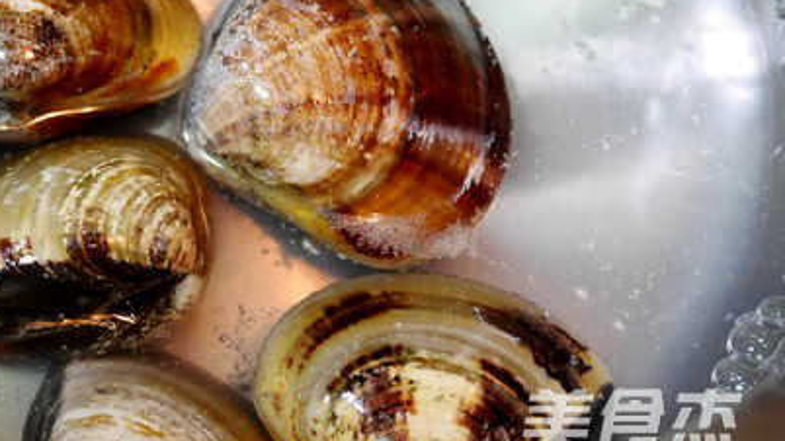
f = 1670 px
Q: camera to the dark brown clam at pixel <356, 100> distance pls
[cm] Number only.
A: 26.0
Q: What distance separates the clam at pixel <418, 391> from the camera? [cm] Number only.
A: 24.1
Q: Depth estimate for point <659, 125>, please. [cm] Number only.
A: 28.4
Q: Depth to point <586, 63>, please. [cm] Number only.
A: 28.8
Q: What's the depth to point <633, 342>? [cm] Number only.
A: 26.7
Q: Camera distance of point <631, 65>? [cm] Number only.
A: 28.8
